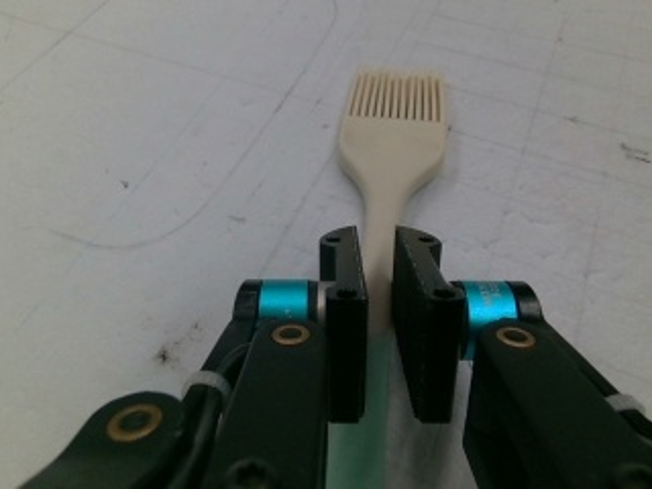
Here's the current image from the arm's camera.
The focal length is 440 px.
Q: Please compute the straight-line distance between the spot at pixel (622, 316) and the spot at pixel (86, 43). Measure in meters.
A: About 0.208 meters apart.
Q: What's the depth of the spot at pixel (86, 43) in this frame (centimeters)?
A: It's 17.7 centimeters away.
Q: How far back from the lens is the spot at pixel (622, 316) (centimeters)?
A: I'd estimate 10.9 centimeters.
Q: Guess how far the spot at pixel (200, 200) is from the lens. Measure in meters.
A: Estimated at 0.134 meters.
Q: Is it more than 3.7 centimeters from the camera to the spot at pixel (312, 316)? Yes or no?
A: Yes.
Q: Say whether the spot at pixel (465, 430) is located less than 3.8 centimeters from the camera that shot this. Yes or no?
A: No.
